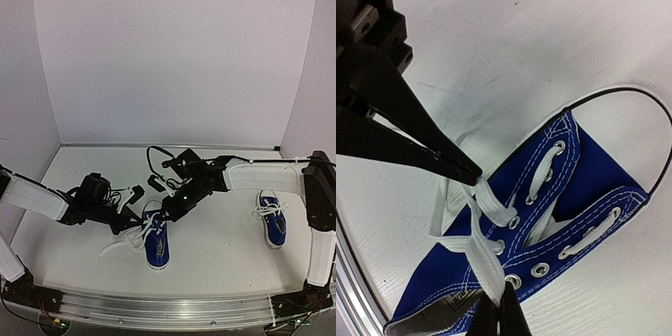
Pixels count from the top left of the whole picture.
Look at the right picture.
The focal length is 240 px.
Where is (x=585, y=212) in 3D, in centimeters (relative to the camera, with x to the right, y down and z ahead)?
(4.4, 2.4, 12.4)

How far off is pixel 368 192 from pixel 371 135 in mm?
193

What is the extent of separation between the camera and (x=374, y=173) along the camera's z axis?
24.6 centimetres

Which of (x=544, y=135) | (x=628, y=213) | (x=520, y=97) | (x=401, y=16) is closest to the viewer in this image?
(x=401, y=16)

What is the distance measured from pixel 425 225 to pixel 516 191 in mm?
112

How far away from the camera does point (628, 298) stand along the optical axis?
0.151 meters

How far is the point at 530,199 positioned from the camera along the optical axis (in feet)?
0.461

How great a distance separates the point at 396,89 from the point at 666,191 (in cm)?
18.1

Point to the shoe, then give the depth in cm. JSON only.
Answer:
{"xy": [597, 176], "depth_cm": 12.8}

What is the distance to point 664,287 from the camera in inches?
5.58

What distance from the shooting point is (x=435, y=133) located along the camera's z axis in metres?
0.107

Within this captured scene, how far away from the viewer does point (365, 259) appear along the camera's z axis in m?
0.247

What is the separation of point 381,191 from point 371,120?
0.177 meters

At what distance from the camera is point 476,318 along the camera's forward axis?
0.066m

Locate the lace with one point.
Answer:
(484, 261)

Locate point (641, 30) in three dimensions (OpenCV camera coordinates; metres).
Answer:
(0.118, -0.117, 0.160)

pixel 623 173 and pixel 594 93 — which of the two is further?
pixel 594 93

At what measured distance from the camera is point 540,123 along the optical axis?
0.185 m

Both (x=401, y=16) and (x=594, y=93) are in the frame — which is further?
(x=594, y=93)
